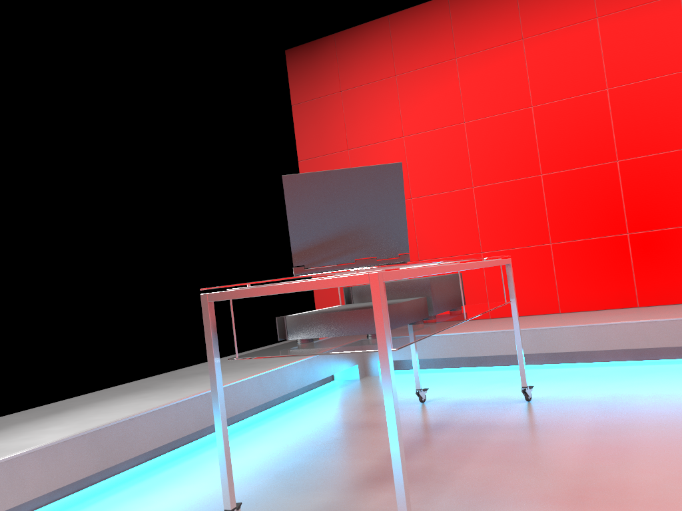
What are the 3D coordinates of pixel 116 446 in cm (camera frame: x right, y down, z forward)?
(-82, 70, 215)

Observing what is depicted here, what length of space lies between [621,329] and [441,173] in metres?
1.83

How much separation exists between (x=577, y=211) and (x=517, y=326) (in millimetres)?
1735

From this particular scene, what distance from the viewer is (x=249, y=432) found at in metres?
2.81

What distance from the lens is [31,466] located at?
6.12ft

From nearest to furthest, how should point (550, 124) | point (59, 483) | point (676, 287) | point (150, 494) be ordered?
point (59, 483)
point (150, 494)
point (676, 287)
point (550, 124)

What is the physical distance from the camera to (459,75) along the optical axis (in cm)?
450

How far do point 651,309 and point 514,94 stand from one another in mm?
1769

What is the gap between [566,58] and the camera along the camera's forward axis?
4148 mm

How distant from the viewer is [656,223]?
12.8ft

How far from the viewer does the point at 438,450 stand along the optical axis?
218 cm

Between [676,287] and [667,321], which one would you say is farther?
[676,287]

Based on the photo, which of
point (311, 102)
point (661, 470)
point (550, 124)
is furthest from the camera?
point (311, 102)

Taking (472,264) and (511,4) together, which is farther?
(511,4)

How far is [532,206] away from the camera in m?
4.27

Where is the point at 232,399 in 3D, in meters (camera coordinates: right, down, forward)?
(-0.51, 0.67, 2.76)

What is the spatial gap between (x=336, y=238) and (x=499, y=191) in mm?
2976

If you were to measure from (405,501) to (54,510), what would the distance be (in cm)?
133

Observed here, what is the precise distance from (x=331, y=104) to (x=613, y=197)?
235cm

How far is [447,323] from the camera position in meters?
1.98

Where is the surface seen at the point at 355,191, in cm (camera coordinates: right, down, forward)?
(4, -18, 166)

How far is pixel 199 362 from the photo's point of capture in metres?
3.75

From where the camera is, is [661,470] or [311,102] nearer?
[661,470]
